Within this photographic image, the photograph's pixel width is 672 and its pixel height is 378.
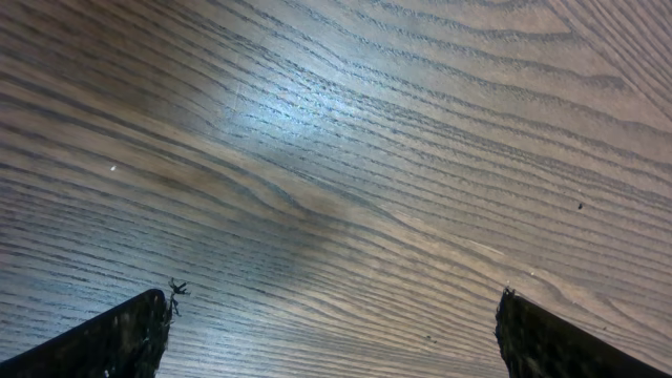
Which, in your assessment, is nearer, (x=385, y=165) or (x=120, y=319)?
(x=120, y=319)

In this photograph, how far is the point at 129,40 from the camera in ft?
0.373

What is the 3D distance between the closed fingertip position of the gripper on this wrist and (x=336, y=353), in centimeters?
10.0

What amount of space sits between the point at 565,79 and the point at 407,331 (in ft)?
0.529

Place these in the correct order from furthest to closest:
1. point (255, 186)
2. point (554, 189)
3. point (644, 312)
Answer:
1. point (644, 312)
2. point (554, 189)
3. point (255, 186)

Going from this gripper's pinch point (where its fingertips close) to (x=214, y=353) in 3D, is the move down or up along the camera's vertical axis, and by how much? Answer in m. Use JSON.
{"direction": "down", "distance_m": 0.042}

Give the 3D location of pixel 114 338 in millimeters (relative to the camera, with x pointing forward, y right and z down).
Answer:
(73, -48, 32)

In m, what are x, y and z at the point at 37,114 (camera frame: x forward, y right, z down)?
(0.111, -0.099, -0.025)

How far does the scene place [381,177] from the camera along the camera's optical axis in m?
0.159

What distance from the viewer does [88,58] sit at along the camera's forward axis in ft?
0.365

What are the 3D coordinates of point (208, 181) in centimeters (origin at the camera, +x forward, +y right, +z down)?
(13.5, -5.1, -0.3)

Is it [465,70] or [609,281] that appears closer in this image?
[465,70]

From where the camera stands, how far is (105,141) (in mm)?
119

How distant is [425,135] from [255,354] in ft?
0.435

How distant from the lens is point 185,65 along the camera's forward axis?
12.1cm

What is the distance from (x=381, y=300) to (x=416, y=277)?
22 mm

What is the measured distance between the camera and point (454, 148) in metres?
0.168

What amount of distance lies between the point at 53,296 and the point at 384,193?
0.140 metres

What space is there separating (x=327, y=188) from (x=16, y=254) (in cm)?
11.7

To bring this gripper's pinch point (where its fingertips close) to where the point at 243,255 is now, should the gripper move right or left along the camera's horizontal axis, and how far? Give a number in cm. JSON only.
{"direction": "left", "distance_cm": 4.0}

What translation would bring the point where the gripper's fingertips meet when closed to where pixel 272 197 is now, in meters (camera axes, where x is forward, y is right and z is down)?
(0.050, -0.026, -0.030)

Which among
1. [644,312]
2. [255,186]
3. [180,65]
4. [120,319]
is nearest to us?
[120,319]

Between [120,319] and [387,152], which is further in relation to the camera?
[387,152]

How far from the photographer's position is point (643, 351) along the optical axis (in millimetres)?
290

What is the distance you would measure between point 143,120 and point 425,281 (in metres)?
0.155

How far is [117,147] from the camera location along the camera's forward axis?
12.1 cm

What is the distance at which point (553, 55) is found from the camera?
17.2 centimetres
